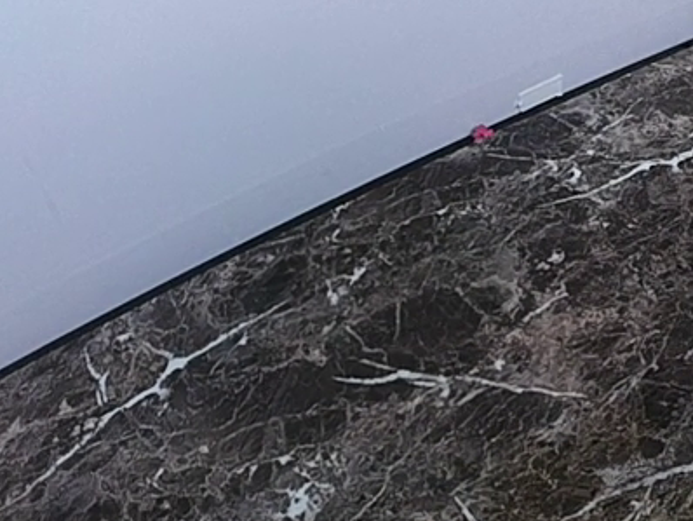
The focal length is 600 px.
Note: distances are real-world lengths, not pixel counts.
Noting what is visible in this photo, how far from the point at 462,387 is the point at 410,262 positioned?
0.13 metres

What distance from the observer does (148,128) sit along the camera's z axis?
18.10 inches

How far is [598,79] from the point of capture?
641 millimetres

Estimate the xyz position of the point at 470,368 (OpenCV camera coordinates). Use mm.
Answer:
(85, 73, 397)

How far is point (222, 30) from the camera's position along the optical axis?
0.44 metres

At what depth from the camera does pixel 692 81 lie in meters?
0.58

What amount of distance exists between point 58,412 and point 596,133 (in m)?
0.56

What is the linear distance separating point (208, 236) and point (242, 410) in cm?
19.1

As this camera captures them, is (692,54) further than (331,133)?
Yes

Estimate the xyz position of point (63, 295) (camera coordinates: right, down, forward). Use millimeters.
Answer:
(-260, 31, 508)

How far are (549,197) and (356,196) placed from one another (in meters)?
0.18

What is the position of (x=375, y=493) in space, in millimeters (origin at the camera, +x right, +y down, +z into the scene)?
(17, 143, 347)

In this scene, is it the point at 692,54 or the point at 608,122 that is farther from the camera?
the point at 692,54

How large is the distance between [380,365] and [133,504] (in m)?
0.20

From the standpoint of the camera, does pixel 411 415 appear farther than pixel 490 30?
No

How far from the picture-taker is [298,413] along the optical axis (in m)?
0.40

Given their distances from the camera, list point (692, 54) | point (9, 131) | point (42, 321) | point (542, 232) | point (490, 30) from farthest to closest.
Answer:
point (692, 54)
point (490, 30)
point (42, 321)
point (542, 232)
point (9, 131)

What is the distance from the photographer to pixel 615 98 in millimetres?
584

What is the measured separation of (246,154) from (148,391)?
0.22m

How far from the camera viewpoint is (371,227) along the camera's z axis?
518mm

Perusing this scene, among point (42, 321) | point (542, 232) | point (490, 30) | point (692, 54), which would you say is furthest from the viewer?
point (692, 54)

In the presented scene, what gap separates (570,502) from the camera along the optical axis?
12.32 inches

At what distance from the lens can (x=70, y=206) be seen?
1.525ft
